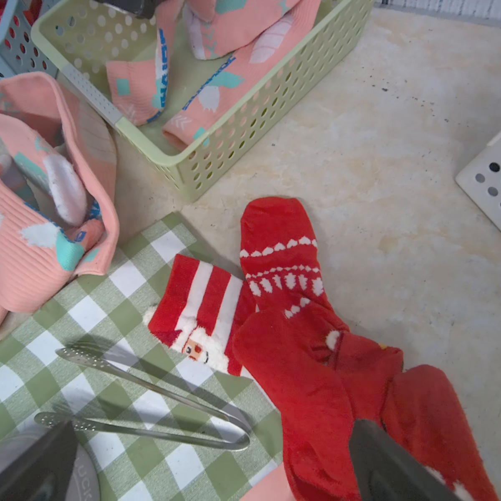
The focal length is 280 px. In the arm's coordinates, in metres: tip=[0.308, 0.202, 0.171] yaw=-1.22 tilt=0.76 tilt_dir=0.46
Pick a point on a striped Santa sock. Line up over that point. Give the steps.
Striped Santa sock: pixel (205, 307)
Where the gripper would land: (234, 385)
Gap right in the picture: about -0.024 m
Gap up in the picture: about 0.059 m
Picture right, in the arm's axes = (cos(yaw), sin(yaw)) = (cos(-1.22), sin(-1.22)) = (0.344, -0.939)
Picture up, in the arm's axes = (-sin(yaw), cos(yaw)) = (0.939, 0.344)
Move = gap right * picture right + gap up * picture up = -0.024 * (0.344, -0.939) + 0.059 * (0.939, 0.344) = (0.047, 0.043) m
Goal = tip + move = (0.308, 0.202) + (0.047, 0.043) = (0.355, 0.245) m
Length of the move = sqrt(0.047^2 + 0.043^2) = 0.064 m
Lined up to begin with (within 0.02 m)? 0.064 >= 0.02, so no
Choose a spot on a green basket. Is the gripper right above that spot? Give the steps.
Green basket: pixel (85, 35)
Where the gripper would land: (234, 385)
Gap right in the picture: about -0.150 m
Gap up in the picture: about 0.317 m
Picture right, in the arm's axes = (cos(yaw), sin(yaw)) = (cos(-1.22), sin(-1.22)) = (0.344, -0.939)
Picture up, in the arm's axes = (-sin(yaw), cos(yaw)) = (0.939, 0.344)
Move = gap right * picture right + gap up * picture up = -0.150 * (0.344, -0.939) + 0.317 * (0.939, 0.344) = (0.246, 0.250) m
Goal = tip + move = (0.308, 0.202) + (0.246, 0.250) = (0.554, 0.452) m
Length of the move = sqrt(0.246^2 + 0.250^2) = 0.351 m
Lined up (within 0.02 m)? 0.351 >= 0.02, so no
